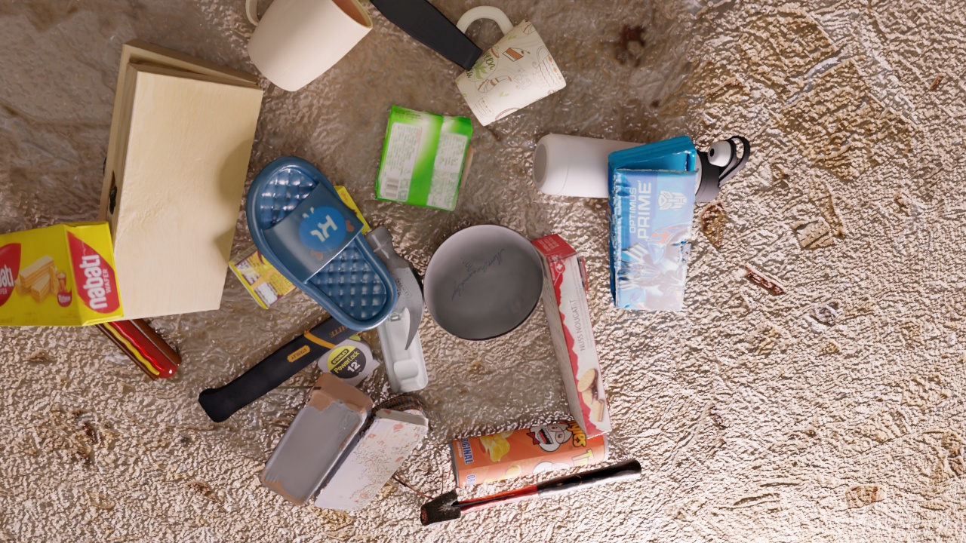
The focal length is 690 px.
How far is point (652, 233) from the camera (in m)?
0.771
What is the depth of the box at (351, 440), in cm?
86.4
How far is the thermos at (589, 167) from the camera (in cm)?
79.9
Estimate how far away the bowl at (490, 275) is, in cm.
83.3
